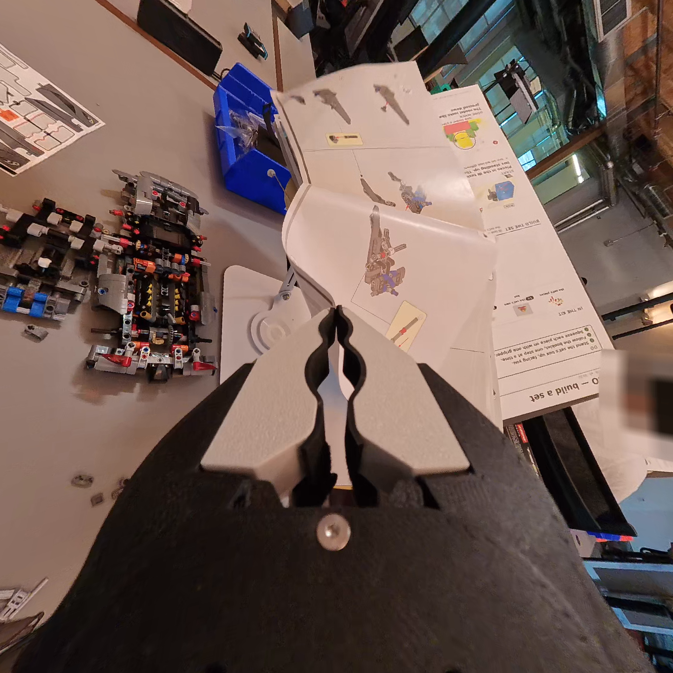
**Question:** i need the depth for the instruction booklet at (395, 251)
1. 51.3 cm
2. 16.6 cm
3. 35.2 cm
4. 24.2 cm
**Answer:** 4

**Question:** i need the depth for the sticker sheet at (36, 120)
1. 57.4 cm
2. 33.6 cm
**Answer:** 2

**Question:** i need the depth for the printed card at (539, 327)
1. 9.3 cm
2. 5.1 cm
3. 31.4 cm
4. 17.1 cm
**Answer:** 3

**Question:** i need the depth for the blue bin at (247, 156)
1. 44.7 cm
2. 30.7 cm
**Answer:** 1

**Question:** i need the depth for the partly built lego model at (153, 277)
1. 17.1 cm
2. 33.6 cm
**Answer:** 2

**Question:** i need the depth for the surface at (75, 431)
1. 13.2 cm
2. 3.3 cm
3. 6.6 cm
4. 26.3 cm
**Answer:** 4

